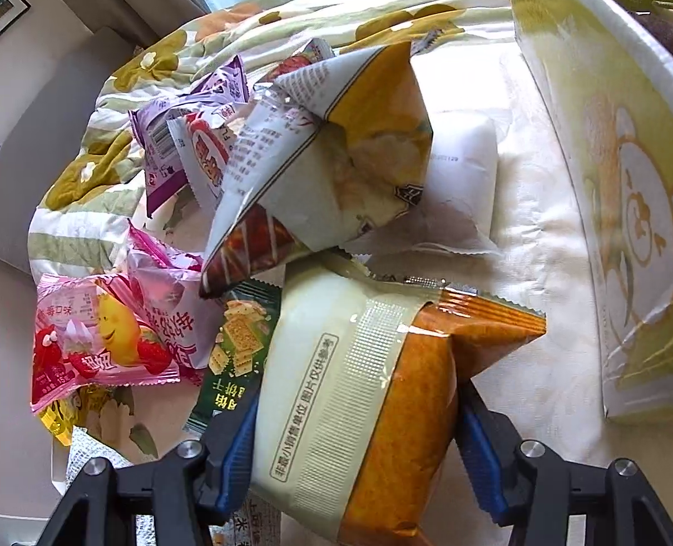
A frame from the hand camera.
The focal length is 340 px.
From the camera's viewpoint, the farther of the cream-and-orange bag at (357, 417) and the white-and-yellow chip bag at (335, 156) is the white-and-yellow chip bag.
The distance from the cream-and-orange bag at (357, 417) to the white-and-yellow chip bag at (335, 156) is 8 cm.
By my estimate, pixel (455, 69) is 25 cm from the camera.
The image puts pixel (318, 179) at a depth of 11 cm.
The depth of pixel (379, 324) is 9 cm.
